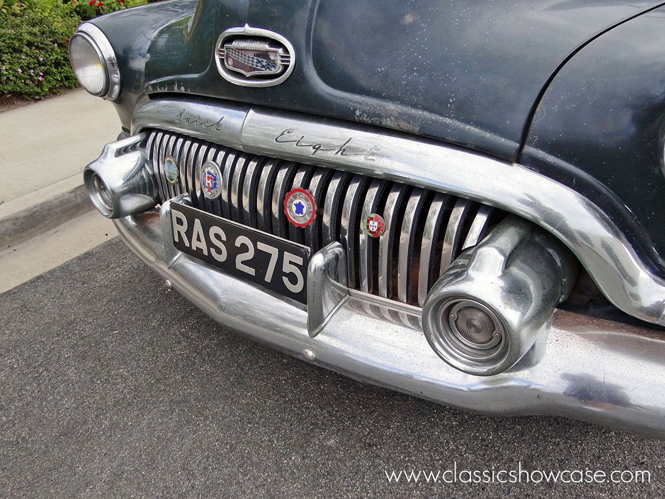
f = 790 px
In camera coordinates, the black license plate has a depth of 1.7 m.
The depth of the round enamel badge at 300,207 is 1.6 m.
